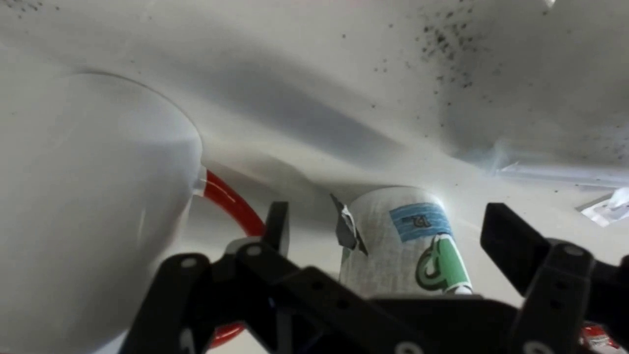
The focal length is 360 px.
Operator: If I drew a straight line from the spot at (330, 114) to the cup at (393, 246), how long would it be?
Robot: About 7.2 cm
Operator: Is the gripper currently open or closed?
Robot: The gripper is open.
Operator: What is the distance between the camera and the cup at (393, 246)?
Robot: About 17.8 cm
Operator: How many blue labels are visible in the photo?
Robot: There is one blue label visible.
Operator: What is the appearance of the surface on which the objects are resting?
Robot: The objects are resting on a pale, whitish surface scattered with dark specks.
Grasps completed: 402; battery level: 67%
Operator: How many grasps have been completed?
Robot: A total of 402 grasps have been completed.
